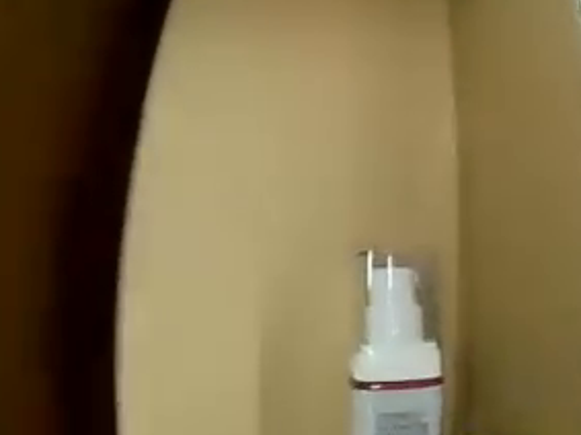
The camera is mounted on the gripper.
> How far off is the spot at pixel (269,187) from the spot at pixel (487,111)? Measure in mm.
82 mm
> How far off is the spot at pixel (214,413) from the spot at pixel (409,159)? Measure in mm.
118 mm
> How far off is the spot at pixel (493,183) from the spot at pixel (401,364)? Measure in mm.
64 mm
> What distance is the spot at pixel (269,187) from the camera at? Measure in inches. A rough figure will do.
6 in
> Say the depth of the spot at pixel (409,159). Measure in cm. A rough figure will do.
16 cm
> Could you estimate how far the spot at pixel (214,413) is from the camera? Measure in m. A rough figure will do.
0.14 m
